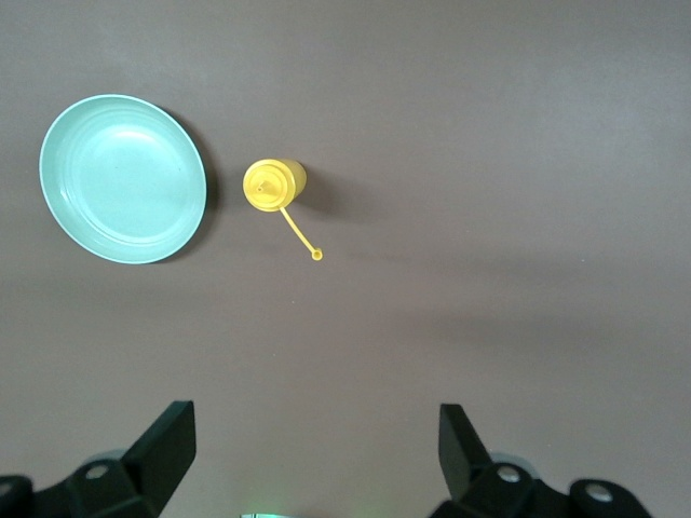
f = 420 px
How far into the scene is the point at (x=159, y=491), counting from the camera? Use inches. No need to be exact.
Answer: 5 inches
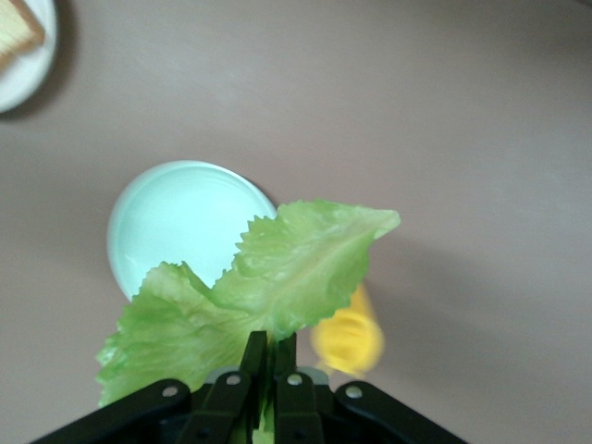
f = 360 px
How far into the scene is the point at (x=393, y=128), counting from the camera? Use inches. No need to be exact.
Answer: 15 inches
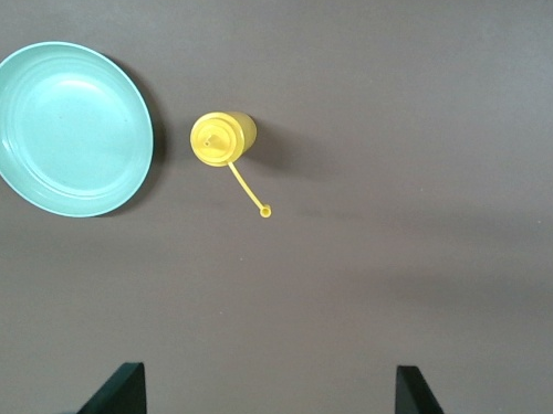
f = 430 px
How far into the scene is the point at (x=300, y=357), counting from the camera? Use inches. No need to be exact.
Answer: 23 inches
